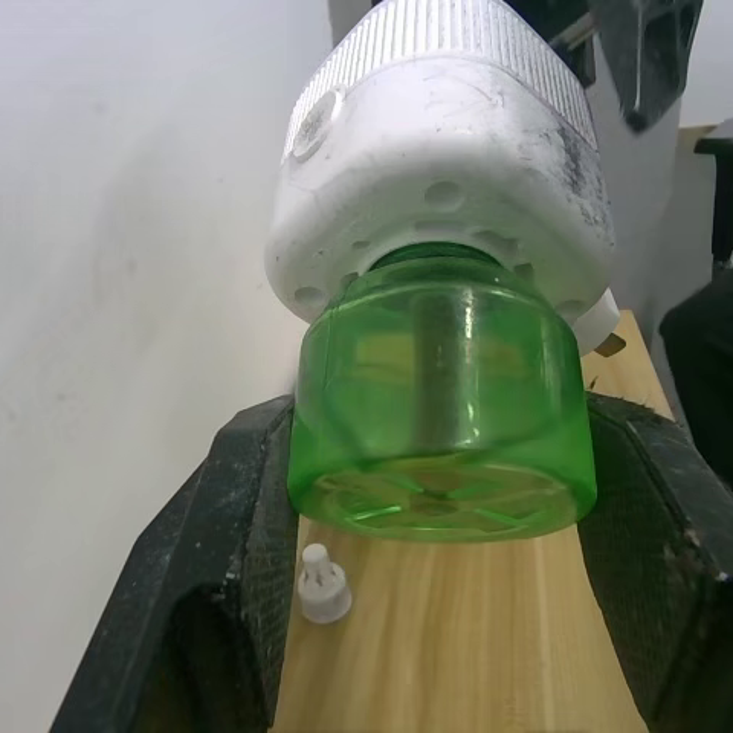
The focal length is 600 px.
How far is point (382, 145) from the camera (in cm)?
7.8
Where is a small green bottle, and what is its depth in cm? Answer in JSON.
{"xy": [440, 420], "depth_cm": 6.7}
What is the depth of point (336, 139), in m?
0.085
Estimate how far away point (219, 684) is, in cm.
6.2
